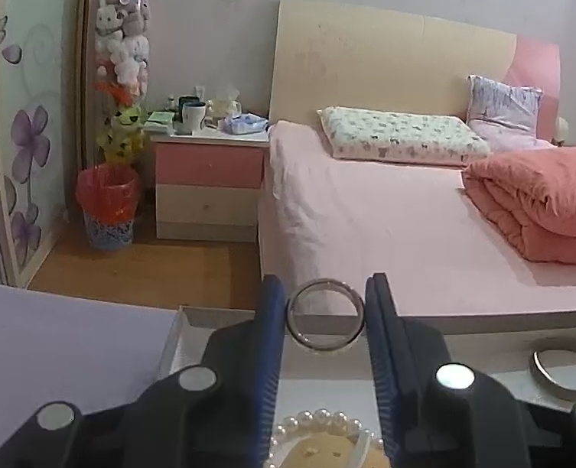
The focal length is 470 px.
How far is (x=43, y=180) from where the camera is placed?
164.2cm

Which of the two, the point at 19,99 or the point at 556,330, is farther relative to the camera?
the point at 19,99

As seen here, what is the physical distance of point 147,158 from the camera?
1.909m

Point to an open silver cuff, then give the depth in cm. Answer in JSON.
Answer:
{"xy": [568, 368], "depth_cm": 29.0}

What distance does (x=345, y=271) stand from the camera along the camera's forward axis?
40.23 inches

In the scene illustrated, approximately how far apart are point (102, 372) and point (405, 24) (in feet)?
6.666

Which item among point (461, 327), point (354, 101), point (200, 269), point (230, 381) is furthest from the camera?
point (354, 101)

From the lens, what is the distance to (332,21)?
187.9 cm

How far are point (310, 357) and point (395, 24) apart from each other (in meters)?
1.949

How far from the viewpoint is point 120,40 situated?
1.696 metres

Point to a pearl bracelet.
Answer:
[315, 422]

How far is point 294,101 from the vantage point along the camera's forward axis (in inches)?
78.94

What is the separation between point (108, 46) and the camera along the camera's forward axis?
1.706 metres

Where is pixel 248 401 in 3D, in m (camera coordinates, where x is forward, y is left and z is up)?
(0.078, 0.007, -0.029)

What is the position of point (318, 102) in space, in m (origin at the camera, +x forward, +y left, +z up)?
(2.013, -0.132, 0.580)

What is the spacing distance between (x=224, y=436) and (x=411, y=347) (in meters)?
0.041

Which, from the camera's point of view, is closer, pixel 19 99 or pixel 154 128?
pixel 19 99

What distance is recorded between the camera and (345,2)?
6.186ft

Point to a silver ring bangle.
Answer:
(325, 315)

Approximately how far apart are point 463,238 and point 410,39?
1.155m
